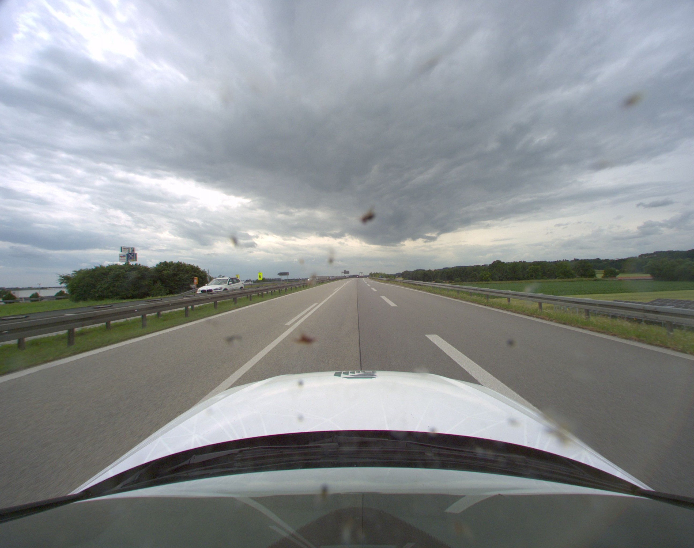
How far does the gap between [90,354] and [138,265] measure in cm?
4346

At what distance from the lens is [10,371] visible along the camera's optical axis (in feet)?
14.0

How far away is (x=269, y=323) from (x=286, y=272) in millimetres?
70635

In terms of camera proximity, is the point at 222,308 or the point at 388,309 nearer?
the point at 388,309

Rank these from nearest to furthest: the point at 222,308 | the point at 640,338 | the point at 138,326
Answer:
the point at 640,338 < the point at 138,326 < the point at 222,308

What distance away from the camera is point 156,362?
4700 millimetres

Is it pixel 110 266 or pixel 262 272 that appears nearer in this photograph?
pixel 110 266

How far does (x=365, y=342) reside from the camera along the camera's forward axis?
567 centimetres

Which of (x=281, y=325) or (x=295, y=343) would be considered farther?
(x=281, y=325)

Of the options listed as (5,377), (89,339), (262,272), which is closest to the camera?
(5,377)

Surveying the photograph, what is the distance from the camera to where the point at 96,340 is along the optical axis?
627 centimetres

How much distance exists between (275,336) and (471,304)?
31.5 feet

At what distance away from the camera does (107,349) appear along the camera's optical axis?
5.55 meters

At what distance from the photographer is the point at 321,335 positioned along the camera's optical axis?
21.5 feet

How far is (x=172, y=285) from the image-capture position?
42.4 m

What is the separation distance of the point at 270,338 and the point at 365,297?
11.7 m

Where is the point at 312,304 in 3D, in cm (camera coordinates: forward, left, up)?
(1366, 206, -164)

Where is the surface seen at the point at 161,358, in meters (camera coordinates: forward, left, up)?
(4.82, 3.53, -1.57)

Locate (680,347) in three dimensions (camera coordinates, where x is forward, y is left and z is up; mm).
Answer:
(4918, -6227, -1397)

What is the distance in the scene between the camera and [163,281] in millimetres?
42594

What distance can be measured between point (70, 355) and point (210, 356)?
2.83 meters

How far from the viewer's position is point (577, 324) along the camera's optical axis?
7.22 meters

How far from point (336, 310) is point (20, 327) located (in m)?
8.38
